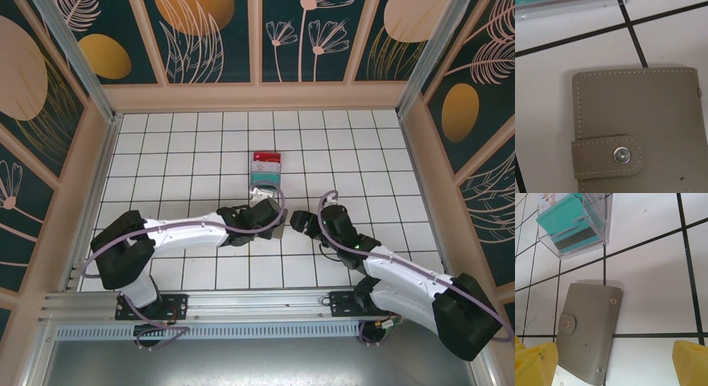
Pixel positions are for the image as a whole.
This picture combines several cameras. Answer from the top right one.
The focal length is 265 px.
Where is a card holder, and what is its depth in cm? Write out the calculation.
Location: (642, 135)
Edges: (573, 167), (707, 148)
Size in the image = sqrt((707 - 573)^2 + (167 - 148)^2) = 135 px
Physical size ≈ 8.4 cm
Depth = focal length * physical size / size in the image = 265 * 8.4 / 135 = 16.5 cm
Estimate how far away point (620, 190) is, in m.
0.153
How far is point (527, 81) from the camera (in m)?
0.171
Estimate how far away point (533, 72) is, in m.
0.173
